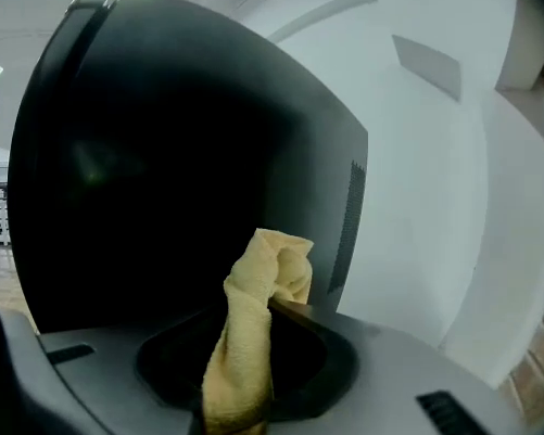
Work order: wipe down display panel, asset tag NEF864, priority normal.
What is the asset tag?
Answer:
NEF864
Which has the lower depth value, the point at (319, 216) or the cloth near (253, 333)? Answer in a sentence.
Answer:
The nearer one is the cloth near (253, 333).
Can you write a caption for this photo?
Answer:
A gripper holds a crumpled yellow cloth in front of a large dark surface.
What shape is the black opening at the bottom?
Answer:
Roughly hexagonal
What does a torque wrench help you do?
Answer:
It helps you tighten a bolt or nut to a specific torque.
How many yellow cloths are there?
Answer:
One
